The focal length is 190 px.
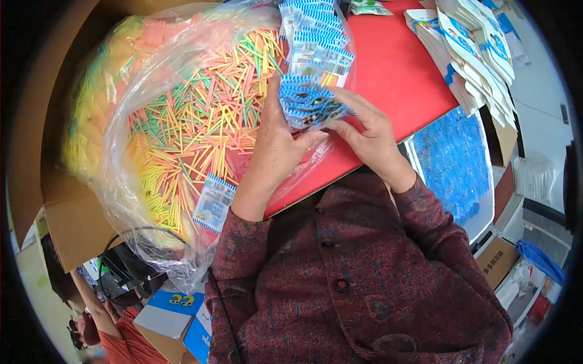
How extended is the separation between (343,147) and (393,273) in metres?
0.207

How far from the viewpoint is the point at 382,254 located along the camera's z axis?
21.8 cm

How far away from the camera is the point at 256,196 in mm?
241

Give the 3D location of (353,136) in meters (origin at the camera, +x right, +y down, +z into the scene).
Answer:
(0.077, -0.066, 0.230)

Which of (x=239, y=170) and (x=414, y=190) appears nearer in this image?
(x=414, y=190)

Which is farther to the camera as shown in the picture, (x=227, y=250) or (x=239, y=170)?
(x=239, y=170)

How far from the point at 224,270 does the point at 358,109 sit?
0.302 meters

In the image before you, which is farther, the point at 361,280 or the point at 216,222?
the point at 216,222

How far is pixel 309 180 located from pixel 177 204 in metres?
0.264

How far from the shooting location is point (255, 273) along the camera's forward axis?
0.285 metres

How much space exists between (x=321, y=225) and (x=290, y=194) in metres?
0.075

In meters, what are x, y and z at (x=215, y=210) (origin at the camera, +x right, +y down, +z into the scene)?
(-0.146, 0.045, 0.326)

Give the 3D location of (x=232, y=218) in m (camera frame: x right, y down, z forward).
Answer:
(-0.090, 0.046, 0.257)

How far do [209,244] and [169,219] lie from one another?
0.327 feet

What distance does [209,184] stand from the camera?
311 mm

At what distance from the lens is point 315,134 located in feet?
0.835

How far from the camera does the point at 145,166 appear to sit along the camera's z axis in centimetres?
29.4

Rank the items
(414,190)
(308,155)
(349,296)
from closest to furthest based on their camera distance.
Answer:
(349,296), (414,190), (308,155)

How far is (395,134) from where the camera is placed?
288 millimetres

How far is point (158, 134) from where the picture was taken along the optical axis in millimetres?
289

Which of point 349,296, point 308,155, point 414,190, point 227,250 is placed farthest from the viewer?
point 308,155

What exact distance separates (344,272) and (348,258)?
0.024 meters

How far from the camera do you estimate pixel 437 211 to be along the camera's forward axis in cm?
24.9
